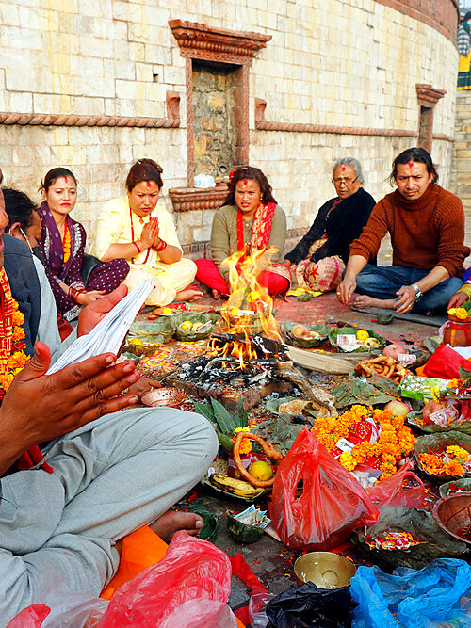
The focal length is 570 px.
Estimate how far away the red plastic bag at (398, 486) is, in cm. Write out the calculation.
Opposite edges: (377, 509), (422, 481)
True span ≈ 25.0 cm
Apparent span = √((422 − 377)² + (509 − 481)²) = 53 px
Distance = focal length × true span / apparent span = 570 × 25.0 / 53 = 268.9 cm
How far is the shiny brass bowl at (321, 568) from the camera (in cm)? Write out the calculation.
Opposite edges: (295, 560), (353, 576)
True span ≈ 24.2 cm
Apparent span = √((353 − 295)² + (576 − 560)²) = 60 px
Distance = focal length × true span / apparent span = 570 × 24.2 / 60 = 229.9 cm
